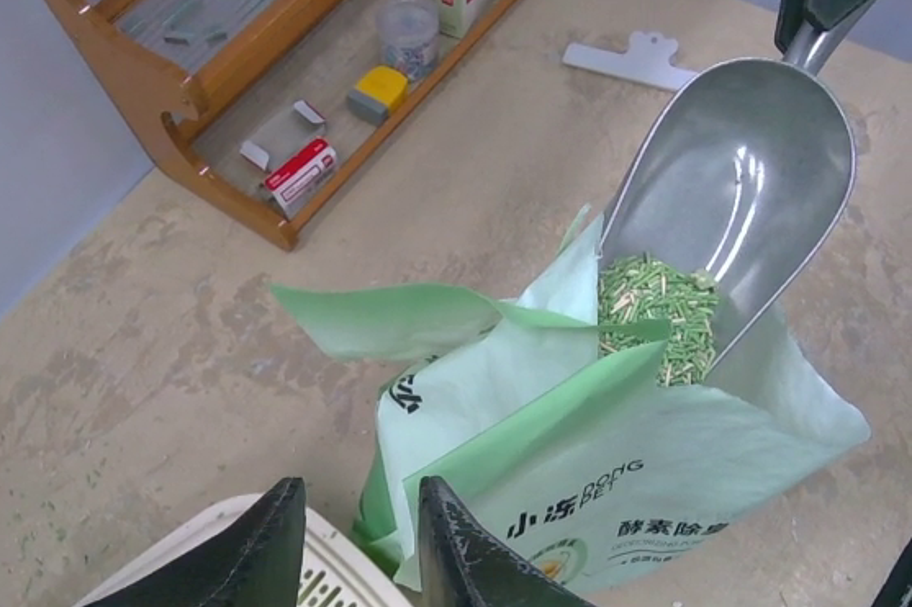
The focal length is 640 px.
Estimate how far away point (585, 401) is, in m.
0.212
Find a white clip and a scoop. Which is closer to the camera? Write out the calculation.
White clip: pixel (644, 62), depth: about 59.4 cm
Scoop: pixel (739, 182), depth: about 26.8 cm
Depths: 26.8 < 59.4
Closer: scoop
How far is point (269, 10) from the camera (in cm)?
46.8
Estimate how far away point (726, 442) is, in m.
0.251
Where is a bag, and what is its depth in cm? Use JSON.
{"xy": [604, 472], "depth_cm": 25.5}
